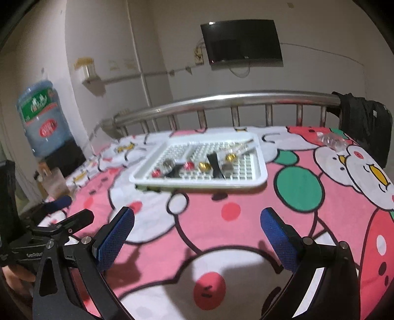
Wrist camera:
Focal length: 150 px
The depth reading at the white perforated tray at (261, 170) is two hundred seventy-nine millimetres.
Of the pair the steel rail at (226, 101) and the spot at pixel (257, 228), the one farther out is the steel rail at (226, 101).
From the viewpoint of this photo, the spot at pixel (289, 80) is one thousand one hundred sixty-nine millimetres away.
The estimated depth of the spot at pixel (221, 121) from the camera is one thousand six hundred fourteen millimetres.
